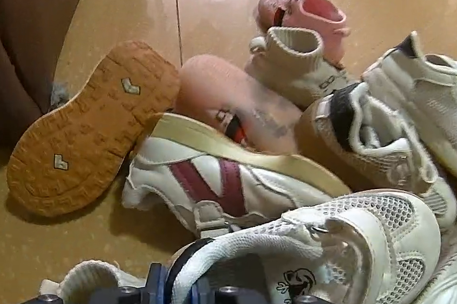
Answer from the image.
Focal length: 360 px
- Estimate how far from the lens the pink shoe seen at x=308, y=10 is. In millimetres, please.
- The camera is 326 millimetres from the pink shoe seen at x=308, y=10.
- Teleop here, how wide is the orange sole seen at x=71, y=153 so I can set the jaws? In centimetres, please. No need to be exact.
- Around 6 centimetres, I'd say.
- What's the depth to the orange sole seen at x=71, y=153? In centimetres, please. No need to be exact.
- About 25 centimetres from the camera.
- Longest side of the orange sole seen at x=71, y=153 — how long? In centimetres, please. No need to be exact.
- Roughly 16 centimetres at its longest.
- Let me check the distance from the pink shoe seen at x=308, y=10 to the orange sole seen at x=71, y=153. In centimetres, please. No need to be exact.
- Straight line: 28 centimetres.
